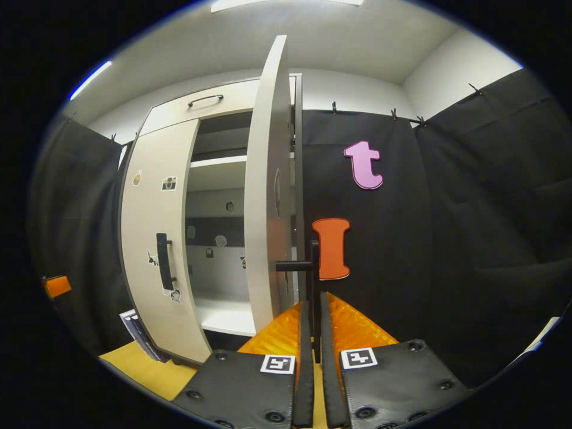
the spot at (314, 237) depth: 0.87 m
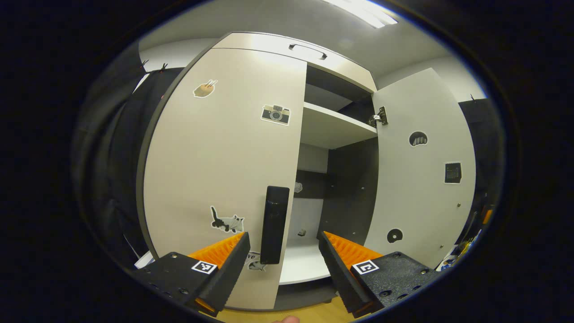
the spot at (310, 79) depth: 0.36 m
